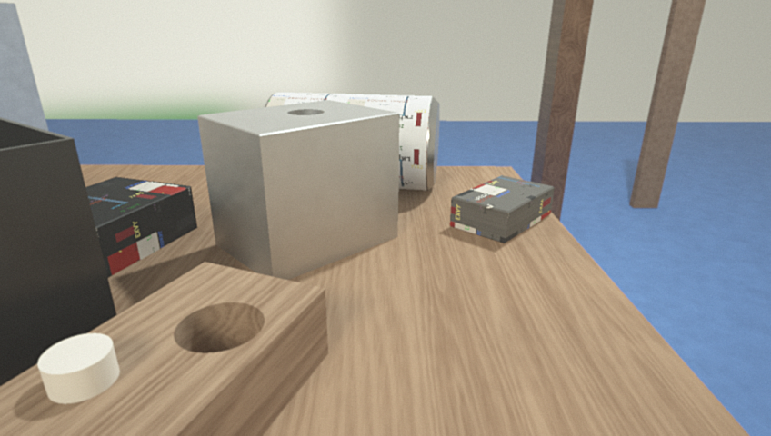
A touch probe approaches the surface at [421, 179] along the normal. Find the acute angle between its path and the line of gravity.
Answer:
56 deg
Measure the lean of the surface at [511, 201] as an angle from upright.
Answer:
90 deg
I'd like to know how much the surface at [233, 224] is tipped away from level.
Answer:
90 deg
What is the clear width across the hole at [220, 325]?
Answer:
2.6 cm
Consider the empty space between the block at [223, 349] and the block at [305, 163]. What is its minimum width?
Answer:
3.4 cm
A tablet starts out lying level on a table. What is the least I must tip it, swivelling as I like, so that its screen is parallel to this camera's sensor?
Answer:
68 deg
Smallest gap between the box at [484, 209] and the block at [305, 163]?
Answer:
3.5 cm
